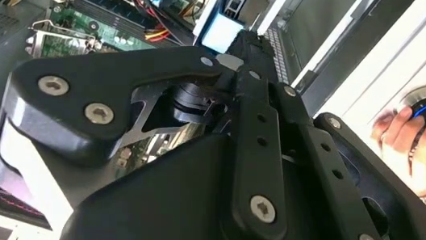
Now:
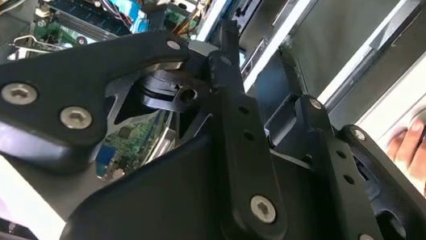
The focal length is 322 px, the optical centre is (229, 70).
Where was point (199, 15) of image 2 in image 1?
[203, 0]
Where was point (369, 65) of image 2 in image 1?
[350, 33]
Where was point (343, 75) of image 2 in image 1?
[328, 43]
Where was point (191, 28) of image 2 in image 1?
[195, 11]
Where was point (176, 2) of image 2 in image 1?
out of view
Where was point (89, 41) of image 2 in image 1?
[100, 26]
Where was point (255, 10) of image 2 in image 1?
out of view
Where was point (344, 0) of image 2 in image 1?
out of view
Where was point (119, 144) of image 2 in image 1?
hidden
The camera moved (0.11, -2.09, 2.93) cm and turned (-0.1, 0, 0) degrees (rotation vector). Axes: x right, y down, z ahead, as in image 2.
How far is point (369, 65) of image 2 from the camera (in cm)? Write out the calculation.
Match in image 1: (350, 33)
Lens distortion: small
With the camera's turn undone = (350, 33) rotated by (0.1, 0, 0) degrees = (350, 32)
Disparity in y = 32 − 65 = -33 px
Pixels from centre = 32 − 70 = -38 px
Depth = (focal length × move down − pixels from centre × move ahead) ÷ disparity = (322 × (-2.09) − (-38) × 2.93) ÷ (-33) = (-672.98 − (-111.34)) ÷ (-33) = -561.64 ÷ (-33) = 17.0 cm
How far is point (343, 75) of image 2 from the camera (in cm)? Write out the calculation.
Match in image 1: (328, 43)
Lens distortion: small
With the camera's turn undone = (328, 43) rotated by (0.1, 0, 0) degrees = (328, 42)
Disparity in y = 42 − 75 = -33 px
Pixels from centre = 42 − 70 = -28 px
Depth = (focal length × move down − pixels from centre × move ahead) ÷ disparity = (322 × (-2.09) − (-28) × 2.93) ÷ (-33) = (-672.98 − (-82.04)) ÷ (-33) = -590.94 ÷ (-33) = 17.9 cm
